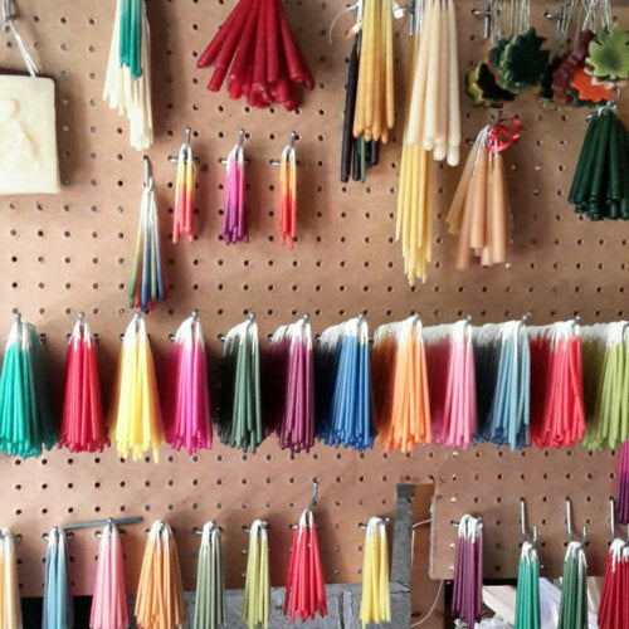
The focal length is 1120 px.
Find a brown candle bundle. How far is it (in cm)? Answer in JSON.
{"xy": [483, 198], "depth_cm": 108.4}
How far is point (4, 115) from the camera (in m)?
1.040
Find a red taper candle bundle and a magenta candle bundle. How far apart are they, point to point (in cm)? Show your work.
Red taper candle bundle: pixel (82, 395), depth ≈ 104.3 cm
Magenta candle bundle: pixel (188, 390), depth ≈ 104.0 cm
Offset across the image ≈ 9.9 cm
Depth offset = 104.3 - 104.0 = 0.3 cm
Straight-line distance = sqrt(offset across the image^2 + depth offset^2) = sqrt(9.9^2 + 0.3^2) = 9.9 cm
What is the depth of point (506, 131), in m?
1.109
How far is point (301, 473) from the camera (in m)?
1.160
